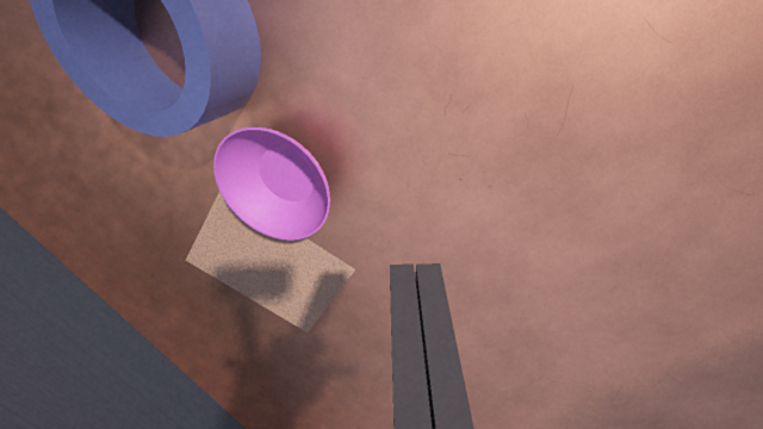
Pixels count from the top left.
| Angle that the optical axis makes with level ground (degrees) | 55° |
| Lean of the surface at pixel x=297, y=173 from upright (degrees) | 90° |
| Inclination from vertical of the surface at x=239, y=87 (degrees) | 0° |
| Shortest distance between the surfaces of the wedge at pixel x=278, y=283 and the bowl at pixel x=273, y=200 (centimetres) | 2.0cm |
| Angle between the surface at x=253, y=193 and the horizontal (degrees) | 42° |
